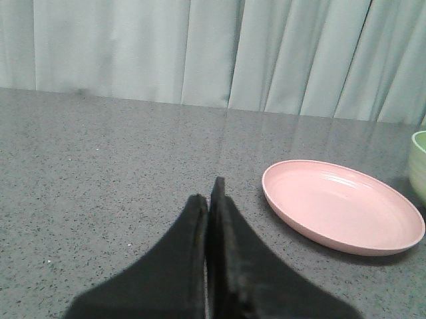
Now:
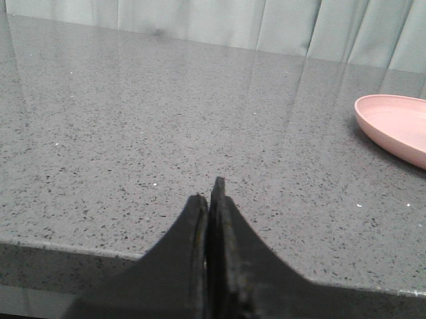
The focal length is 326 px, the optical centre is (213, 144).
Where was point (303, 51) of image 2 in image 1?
[224, 103]
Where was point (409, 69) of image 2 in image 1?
[317, 114]
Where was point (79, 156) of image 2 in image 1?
out of view
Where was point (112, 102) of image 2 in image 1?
[25, 200]
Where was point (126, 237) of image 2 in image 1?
out of view
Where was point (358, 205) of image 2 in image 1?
hidden
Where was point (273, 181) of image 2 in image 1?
hidden
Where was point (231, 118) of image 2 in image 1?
[151, 203]
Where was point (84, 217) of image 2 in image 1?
out of view
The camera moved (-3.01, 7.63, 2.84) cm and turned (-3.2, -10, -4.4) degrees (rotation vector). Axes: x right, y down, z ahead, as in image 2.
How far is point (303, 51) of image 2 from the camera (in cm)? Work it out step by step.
In image 1: (224, 103)
Lens distortion: small
Without the rotation = (224, 103) rotated by (3.2, 10, 4.4) degrees = (286, 86)
Parallax in y = 86 − 51 = 35 px
Pixels from centre = 86 − 144 = -58 px
Depth = (focal length × move down − pixels from centre × move ahead) / parallax = (326 × 7.63 − (-58) × 2.84) / 35 = (2487.38 − (-164.72)) / 35 = 2652.1 / 35 = 75.8 cm
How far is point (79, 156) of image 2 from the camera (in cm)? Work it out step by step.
In image 1: out of view, so can't triangulate
Depth ≈ 26.8 cm
